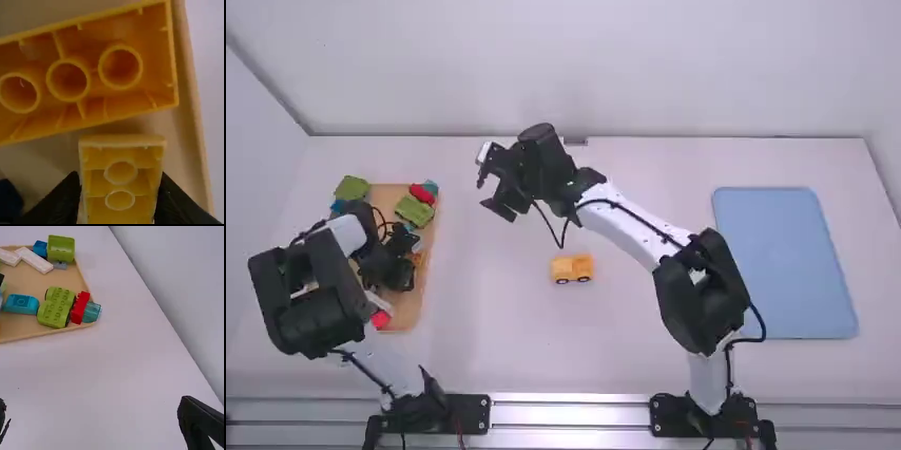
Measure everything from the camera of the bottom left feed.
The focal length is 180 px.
Q1. I want to know how far the teal brick @ [92, 312] is from the camera. In inches, please. A rough figure will do. Leave out the unit.
A1. 14

Q2. I want to know how far the tan tray @ [26, 282] is from the camera. In inches, please. A rough figure will do. Leave out the unit.
A2. 16

Q3. How far does the tan tray @ [26, 282] sit to either side of the jaws in inches? A rough figure will do.
A3. 6 to the left

